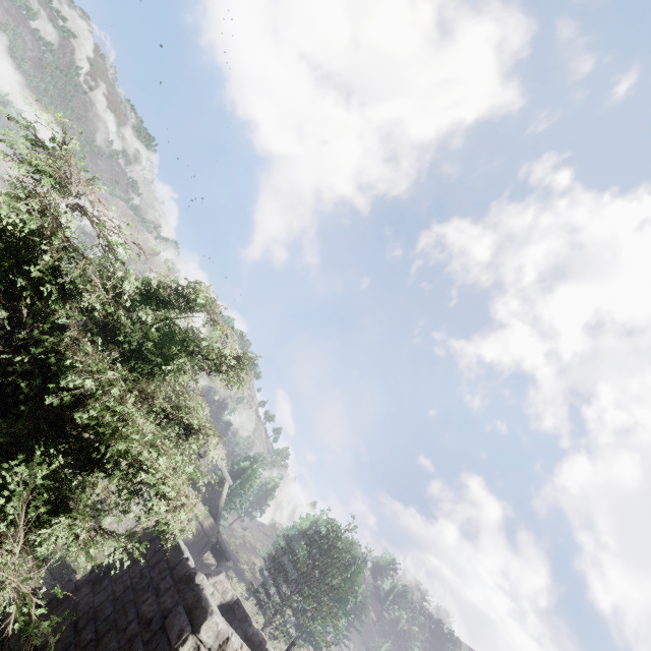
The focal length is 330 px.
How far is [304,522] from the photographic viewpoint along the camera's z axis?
1501 inches

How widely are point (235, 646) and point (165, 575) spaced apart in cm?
226

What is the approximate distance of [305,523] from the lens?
38219 millimetres

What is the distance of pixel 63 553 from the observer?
45.8 ft

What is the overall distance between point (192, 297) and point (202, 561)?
3631 centimetres

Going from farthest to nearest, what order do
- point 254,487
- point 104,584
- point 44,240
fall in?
1. point 254,487
2. point 104,584
3. point 44,240

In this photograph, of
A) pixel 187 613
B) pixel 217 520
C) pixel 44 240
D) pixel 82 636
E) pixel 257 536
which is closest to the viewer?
pixel 44 240

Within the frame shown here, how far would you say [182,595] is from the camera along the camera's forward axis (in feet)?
22.8

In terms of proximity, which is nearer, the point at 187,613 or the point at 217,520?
the point at 187,613

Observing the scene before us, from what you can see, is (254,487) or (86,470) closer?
(86,470)

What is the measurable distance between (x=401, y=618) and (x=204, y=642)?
93452 mm

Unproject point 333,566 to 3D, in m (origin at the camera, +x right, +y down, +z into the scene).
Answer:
(0.50, 15.83, 21.42)

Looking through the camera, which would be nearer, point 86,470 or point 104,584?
point 86,470

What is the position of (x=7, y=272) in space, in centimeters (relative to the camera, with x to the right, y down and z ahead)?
(-451, -76, 462)

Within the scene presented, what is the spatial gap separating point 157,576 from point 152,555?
812mm

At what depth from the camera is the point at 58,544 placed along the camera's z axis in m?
14.0

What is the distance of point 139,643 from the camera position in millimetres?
6383

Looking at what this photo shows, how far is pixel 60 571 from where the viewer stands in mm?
12906

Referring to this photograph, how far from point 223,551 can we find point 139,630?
64.7 ft

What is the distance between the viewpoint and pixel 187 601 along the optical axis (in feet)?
22.2

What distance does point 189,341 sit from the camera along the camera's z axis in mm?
5723

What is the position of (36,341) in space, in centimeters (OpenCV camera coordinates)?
(-430, 23, 484)

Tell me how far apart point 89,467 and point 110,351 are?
2.29 meters
